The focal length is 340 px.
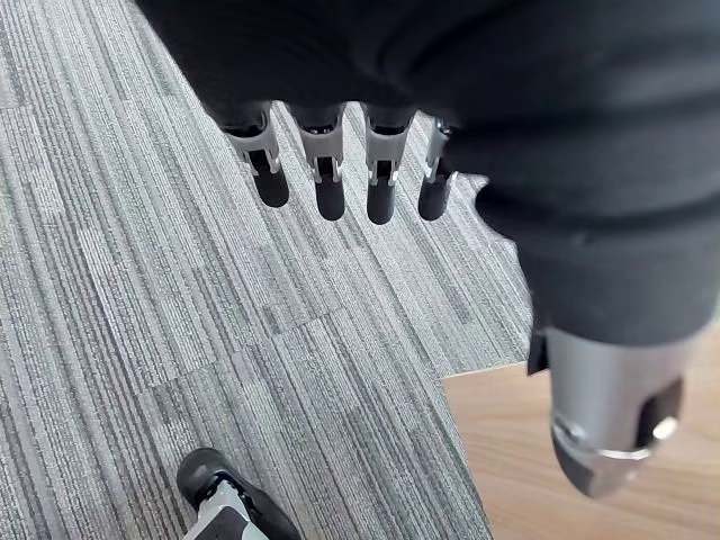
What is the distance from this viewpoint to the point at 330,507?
46.4 cm

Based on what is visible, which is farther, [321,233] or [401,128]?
[321,233]

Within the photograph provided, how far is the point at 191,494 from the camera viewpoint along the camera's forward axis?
0.403m

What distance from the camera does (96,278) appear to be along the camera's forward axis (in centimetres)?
45.8

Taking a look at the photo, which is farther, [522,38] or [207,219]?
[207,219]

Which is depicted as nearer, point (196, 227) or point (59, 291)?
point (59, 291)

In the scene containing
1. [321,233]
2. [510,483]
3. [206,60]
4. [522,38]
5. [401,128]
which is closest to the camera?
[522,38]

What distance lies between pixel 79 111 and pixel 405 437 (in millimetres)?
716

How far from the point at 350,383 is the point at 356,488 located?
144mm

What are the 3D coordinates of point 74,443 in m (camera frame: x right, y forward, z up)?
(-0.343, 0.393, -0.191)

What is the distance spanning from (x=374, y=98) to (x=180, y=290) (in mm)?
507

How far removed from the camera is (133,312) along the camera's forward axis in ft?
1.510

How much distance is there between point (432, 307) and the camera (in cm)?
64.0

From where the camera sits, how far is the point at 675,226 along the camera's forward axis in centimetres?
4.1

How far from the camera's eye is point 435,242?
700 millimetres

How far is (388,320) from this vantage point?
0.598 meters

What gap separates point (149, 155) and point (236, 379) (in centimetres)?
38.1

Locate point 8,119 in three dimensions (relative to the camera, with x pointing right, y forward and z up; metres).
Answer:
(-0.524, 0.484, 0.230)

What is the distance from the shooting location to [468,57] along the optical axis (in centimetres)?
4.2

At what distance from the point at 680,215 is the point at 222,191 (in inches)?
24.23

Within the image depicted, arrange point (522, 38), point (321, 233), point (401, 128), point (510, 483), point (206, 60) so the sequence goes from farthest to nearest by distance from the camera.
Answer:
1. point (321, 233)
2. point (510, 483)
3. point (401, 128)
4. point (206, 60)
5. point (522, 38)

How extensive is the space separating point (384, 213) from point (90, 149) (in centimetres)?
56.9

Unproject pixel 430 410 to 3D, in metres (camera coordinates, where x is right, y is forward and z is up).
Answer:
(0.099, 0.565, -0.217)
